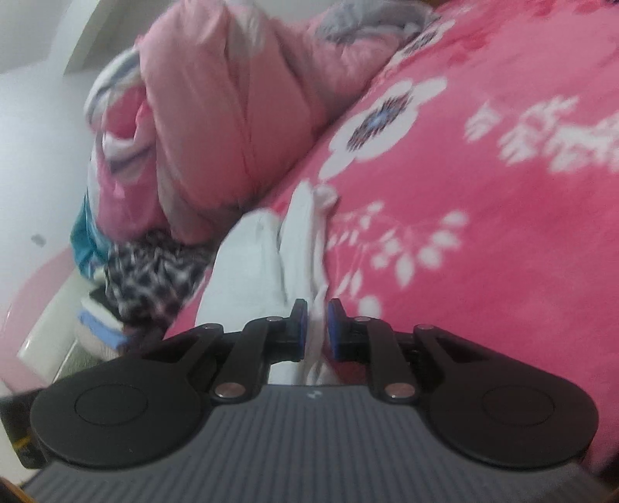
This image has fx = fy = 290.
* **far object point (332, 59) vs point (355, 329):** point (332, 59)
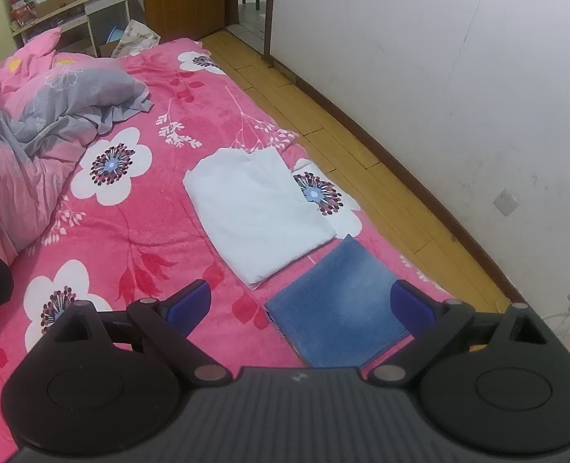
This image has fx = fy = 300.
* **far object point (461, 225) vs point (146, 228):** point (461, 225)
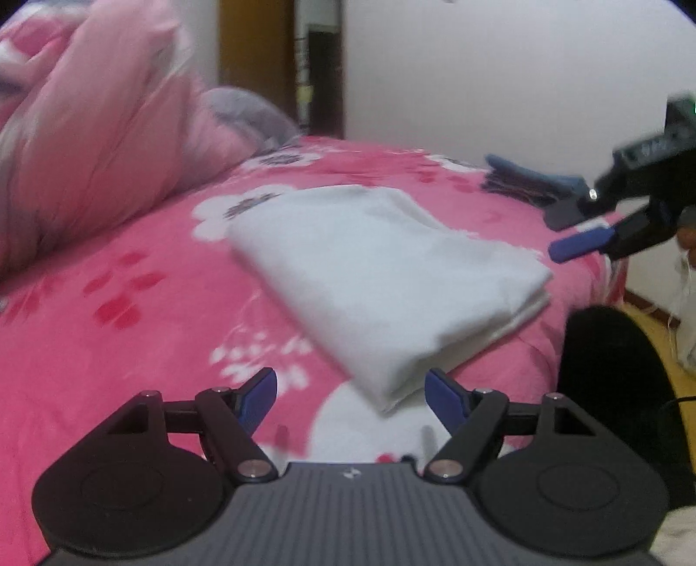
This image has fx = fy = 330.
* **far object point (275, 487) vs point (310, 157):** point (310, 157)
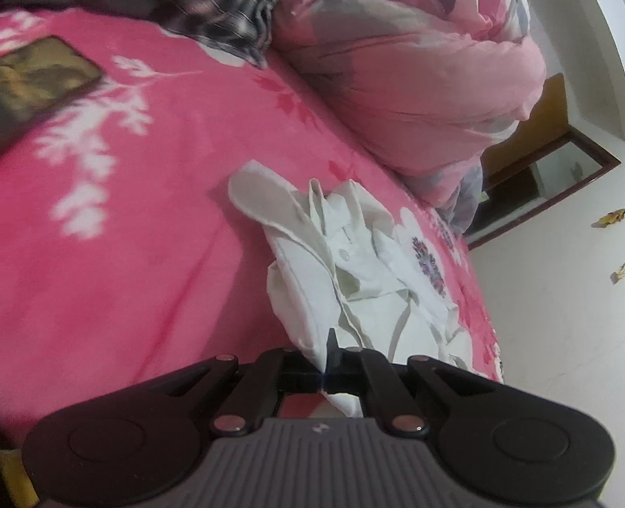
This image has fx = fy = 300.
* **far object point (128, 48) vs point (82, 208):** point (128, 48)
